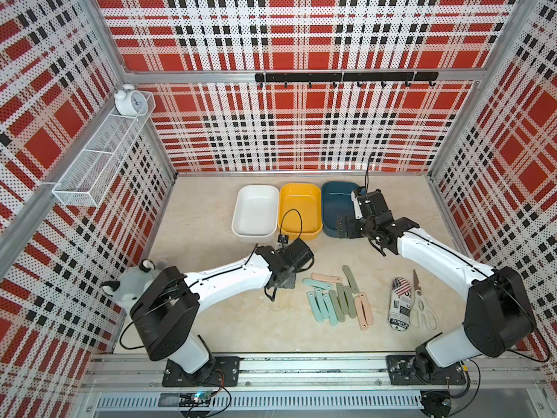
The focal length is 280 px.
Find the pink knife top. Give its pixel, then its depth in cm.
(322, 277), 92.6 cm
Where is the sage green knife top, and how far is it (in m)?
(345, 268), 0.953 m
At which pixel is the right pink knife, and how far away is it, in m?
(365, 315), 0.840 m
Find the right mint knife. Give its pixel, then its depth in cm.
(334, 321), 83.5 cm
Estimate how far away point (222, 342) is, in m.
0.810
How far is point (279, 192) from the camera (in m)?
1.086
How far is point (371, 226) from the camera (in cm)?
70.6
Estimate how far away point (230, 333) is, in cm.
83.3
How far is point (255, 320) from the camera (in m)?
0.846
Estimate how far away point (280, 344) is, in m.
0.802
